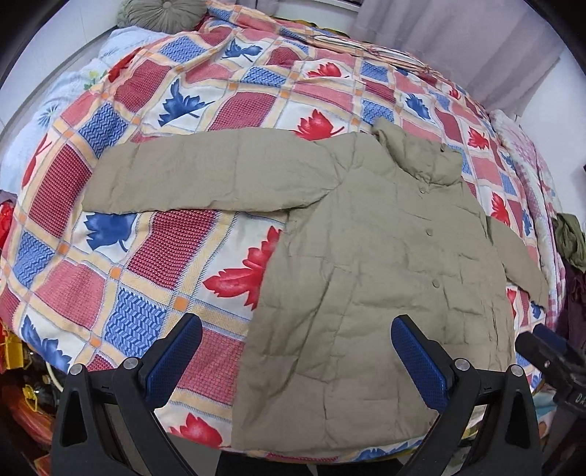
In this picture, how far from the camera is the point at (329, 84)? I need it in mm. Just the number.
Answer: 460
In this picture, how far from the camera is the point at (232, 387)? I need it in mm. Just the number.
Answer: 241
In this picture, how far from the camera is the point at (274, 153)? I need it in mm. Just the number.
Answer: 340
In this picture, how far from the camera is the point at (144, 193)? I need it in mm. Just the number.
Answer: 293
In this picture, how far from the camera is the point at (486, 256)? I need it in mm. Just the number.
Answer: 375
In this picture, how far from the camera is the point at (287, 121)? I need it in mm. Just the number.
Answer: 408
